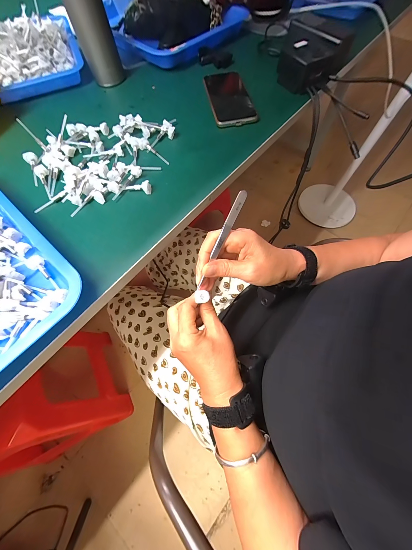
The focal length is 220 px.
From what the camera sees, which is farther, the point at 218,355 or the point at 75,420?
the point at 75,420

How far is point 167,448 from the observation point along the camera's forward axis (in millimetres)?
794

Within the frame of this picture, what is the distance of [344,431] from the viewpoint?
0.568 feet

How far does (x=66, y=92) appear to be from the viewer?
1.496ft

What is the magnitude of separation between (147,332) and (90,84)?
21.58 inches

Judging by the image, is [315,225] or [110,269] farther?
[315,225]

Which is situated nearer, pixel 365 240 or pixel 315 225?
pixel 365 240

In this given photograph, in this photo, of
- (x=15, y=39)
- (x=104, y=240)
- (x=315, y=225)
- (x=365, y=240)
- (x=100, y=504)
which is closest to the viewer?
(x=104, y=240)

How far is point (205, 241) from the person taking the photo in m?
0.25

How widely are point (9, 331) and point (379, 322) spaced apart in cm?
40.2

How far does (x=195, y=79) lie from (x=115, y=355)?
938mm

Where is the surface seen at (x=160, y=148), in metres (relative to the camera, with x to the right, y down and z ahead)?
(-0.079, -0.218, 0.375)

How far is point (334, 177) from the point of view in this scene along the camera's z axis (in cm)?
146.2

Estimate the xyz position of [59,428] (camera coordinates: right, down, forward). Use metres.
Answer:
(-0.358, 0.375, 0.525)

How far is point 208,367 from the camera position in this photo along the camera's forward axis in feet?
0.80

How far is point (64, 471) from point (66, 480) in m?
0.03

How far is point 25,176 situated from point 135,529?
1.08m

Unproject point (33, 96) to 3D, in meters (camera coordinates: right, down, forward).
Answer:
(-0.357, -0.369, 0.448)

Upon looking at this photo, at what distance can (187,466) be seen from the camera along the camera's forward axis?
30.96 inches

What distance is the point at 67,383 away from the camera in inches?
35.69

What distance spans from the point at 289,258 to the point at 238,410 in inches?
7.35

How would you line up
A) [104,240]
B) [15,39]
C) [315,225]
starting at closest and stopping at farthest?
1. [104,240]
2. [15,39]
3. [315,225]

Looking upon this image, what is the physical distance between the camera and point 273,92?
1.430ft
